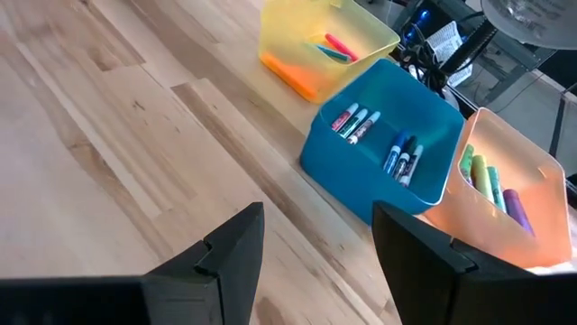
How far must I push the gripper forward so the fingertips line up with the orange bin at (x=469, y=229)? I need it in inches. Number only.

6.2

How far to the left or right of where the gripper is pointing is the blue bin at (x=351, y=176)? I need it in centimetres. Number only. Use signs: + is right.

+3.9

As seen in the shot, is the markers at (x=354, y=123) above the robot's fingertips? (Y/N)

Y

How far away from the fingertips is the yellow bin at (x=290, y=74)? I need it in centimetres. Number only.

27.6

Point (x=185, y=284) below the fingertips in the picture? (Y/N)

Y

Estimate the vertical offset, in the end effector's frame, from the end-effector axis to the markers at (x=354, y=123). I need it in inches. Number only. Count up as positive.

-1.0

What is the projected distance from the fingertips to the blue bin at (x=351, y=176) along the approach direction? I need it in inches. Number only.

5.5

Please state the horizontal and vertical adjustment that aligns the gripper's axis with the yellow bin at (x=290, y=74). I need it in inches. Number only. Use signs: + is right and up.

-0.6, +1.2

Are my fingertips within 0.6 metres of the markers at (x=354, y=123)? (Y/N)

Y

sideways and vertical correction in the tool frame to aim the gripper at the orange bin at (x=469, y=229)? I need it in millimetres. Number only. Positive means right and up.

+168, -113

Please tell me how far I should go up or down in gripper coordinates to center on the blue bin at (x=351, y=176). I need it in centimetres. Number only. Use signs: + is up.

-4.6

